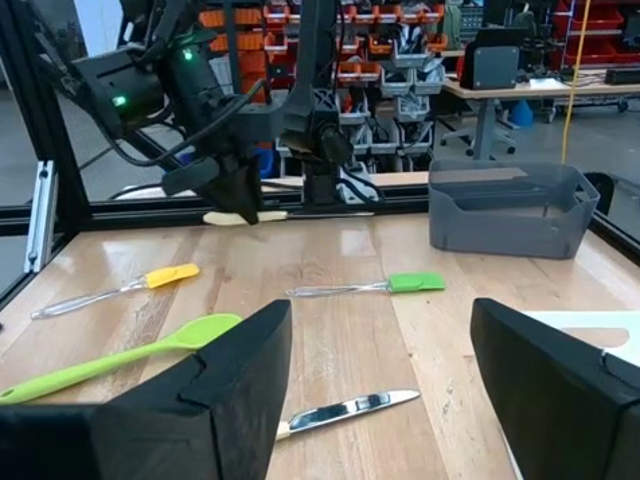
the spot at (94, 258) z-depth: 57cm.
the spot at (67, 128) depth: 62cm.
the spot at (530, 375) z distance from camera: 8cm.
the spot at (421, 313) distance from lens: 44cm.
